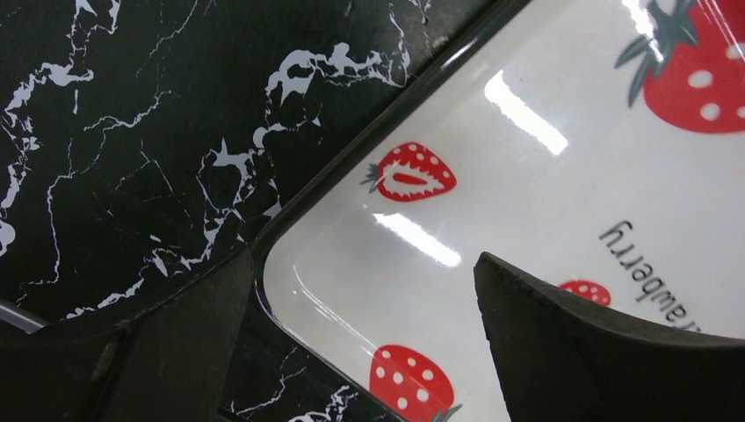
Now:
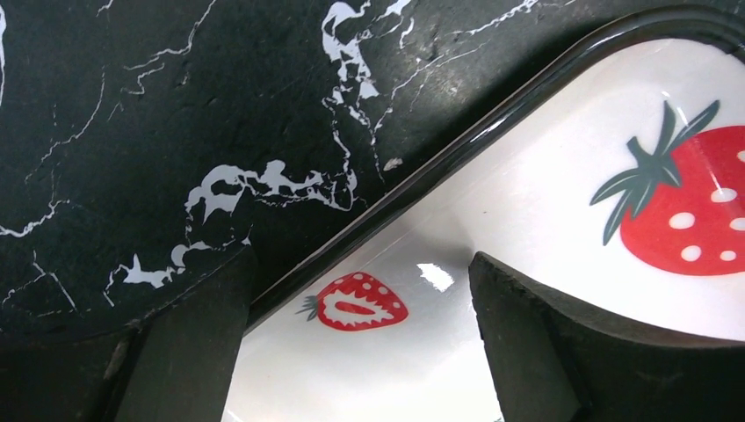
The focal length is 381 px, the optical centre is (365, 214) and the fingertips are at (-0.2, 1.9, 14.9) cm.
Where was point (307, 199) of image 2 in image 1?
[368, 77]
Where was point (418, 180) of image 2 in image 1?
[455, 55]
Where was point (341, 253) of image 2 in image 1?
[395, 123]
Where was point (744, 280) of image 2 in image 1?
out of view
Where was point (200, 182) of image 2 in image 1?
[278, 67]
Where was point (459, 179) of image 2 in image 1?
[494, 51]
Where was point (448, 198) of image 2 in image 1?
[486, 69]
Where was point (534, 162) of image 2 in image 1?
[564, 28]
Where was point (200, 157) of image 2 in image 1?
[278, 44]
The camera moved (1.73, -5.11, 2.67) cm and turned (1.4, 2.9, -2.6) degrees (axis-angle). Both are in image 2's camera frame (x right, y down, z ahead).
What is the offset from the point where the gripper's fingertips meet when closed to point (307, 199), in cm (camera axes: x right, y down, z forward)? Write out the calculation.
Same point in image 1: (368, 77)
Lens distortion: small
With the camera's turn undone = (368, 77) rotated by (-1.4, -2.9, 2.6) degrees = (355, 87)
Parallax in y = 87 - 199 = -112 px
Pixels from centre = 87 - 214 = -127 px
Depth = (focal length * move down - pixels from centre * move ahead) / parallax = (381 * (-5.11) - (-127) * 2.67) / (-112) = (-1946.91 - (-339.09)) / (-112) = -1607.82 / (-112) = 14.4 cm
Right of the camera = (x - centre x) * depth / focal length = (307 - 365) * 14.4 / 381 = -2.2 cm
Down from the camera = (y - centre y) * depth / focal length = (199 - 214) * 14.4 / 381 = -0.6 cm
Offset = (right, down, depth) - fingertips = (-2.2, -0.6, 14.4) - (-0.2, 1.9, 14.9) = (-2.0, -2.5, -0.5) cm
Would closing now pinch that exact spot? no
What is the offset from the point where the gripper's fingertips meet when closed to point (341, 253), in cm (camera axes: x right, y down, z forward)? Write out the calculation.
Same point in image 1: (395, 123)
Lens distortion: small
With the camera's turn undone = (395, 123) rotated by (-1.4, -2.9, 2.6) degrees = (379, 134)
Parallax in y = 134 - 253 = -119 px
Pixels from centre = 134 - 214 = -80 px
Depth = (focal length * move down - pixels from centre * move ahead) / parallax = (381 * (-5.11) - (-80) * 2.67) / (-119) = (-1946.91 - (-213.6)) / (-119) = -1733.31 / (-119) = 14.6 cm
Right of the camera = (x - centre x) * depth / focal length = (341 - 365) * 14.6 / 381 = -0.9 cm
Down from the camera = (y - centre y) * depth / focal length = (253 - 214) * 14.6 / 381 = 1.5 cm
Offset = (right, down, depth) - fingertips = (-0.9, 1.5, 14.6) - (-0.2, 1.9, 14.9) = (-0.7, -0.4, -0.3) cm
Would closing now pinch that exact spot? yes
